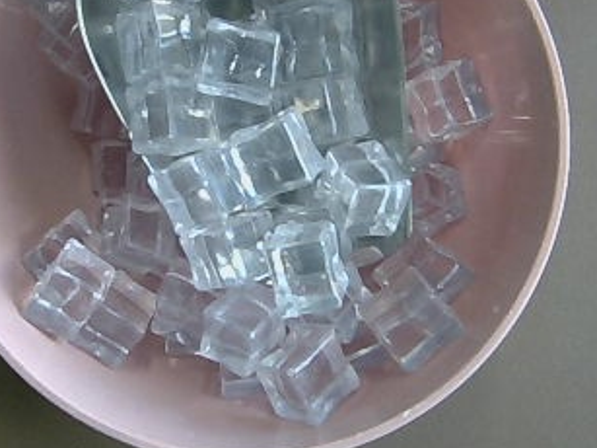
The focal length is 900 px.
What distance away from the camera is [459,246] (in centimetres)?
32.8

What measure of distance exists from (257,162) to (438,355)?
3.35 inches

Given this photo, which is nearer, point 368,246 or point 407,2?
point 368,246

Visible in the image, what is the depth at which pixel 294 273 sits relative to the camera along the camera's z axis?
0.280 metres

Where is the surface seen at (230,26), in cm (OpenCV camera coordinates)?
(-2.1, -6.2, 28.1)

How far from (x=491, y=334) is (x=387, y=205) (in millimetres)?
49

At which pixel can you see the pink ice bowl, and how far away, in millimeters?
(20, 143), 321 millimeters

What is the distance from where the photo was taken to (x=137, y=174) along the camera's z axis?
32.2 centimetres

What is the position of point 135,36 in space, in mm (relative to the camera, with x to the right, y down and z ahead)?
(-53, -61, 284)

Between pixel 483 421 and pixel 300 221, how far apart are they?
140 mm

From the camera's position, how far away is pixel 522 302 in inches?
11.04

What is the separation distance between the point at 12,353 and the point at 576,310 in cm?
22.8

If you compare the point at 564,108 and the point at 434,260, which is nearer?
the point at 564,108

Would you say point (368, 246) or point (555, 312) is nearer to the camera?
point (368, 246)

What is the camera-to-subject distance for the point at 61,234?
1.025 feet

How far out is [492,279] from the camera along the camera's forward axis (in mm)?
301

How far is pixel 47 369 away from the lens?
279 mm

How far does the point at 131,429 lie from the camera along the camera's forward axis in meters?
0.276
